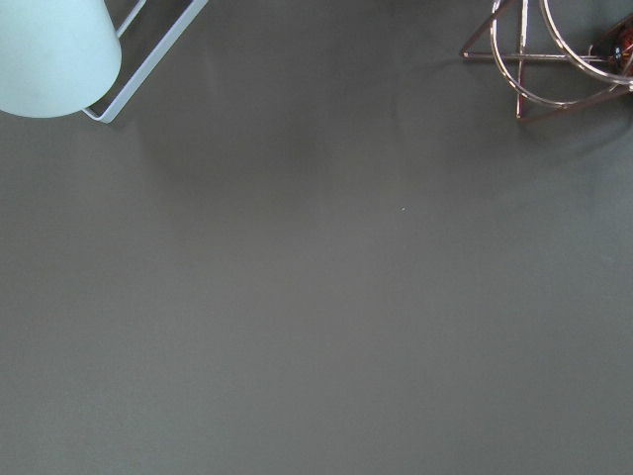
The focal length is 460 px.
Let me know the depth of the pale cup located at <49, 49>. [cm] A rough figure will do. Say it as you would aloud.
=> twenty-one centimetres
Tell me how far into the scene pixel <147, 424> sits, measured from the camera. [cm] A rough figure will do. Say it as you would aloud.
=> thirty-four centimetres
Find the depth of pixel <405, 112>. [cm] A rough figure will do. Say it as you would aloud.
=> thirty-two centimetres
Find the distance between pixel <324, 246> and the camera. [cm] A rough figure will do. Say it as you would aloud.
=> thirty-three centimetres
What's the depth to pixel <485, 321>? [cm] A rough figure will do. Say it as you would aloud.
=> thirty-three centimetres
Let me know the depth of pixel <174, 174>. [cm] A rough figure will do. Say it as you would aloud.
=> thirty-two centimetres
